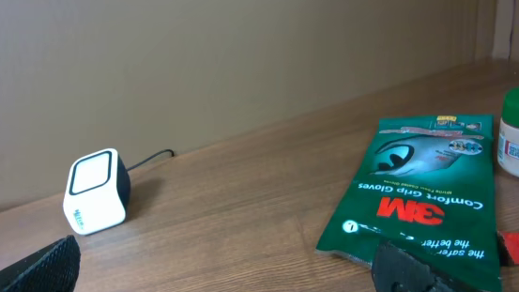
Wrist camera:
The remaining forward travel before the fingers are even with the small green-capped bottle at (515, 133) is 21 cm.
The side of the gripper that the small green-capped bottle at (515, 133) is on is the right.
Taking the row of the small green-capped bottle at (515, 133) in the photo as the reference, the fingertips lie below it.
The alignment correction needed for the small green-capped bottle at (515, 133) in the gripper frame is 29 cm to the right and 5 cm down.
